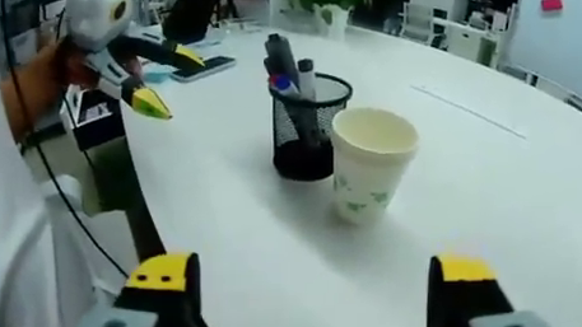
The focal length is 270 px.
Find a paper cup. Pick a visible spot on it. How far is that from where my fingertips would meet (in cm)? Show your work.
Where the fingertips would meet: at (338, 239), depth ≈ 12.8 cm
Paper cup: at (373, 139), depth ≈ 24.3 cm
Ahead = object depth − fingertip depth = 24.3 − 12.8 = 11.5 cm
Right of the fingertips ≈ 4.2 cm
Down from the fingertips ≈ -4.7 cm
Distance = √(ahead² + right² + down²) = √(11.5² + 4.2² + (-4.7)²) = 13.1 cm
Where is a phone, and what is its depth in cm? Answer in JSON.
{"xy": [218, 62], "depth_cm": 62.2}
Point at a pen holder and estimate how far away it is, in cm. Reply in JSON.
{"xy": [302, 122], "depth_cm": 26.2}
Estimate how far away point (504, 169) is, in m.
0.33
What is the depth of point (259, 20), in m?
1.21
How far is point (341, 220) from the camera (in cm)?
24.8
